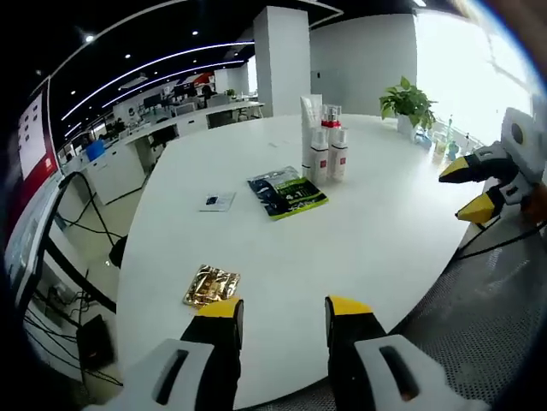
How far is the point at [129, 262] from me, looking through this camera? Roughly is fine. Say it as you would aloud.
Nine inches

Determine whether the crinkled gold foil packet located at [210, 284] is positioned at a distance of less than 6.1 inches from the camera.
No

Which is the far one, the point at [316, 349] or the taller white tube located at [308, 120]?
The taller white tube located at [308, 120]

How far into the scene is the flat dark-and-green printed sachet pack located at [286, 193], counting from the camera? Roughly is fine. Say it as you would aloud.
Fourteen inches

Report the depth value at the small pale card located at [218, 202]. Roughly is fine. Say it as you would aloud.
Fourteen inches

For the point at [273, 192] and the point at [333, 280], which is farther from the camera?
The point at [273, 192]

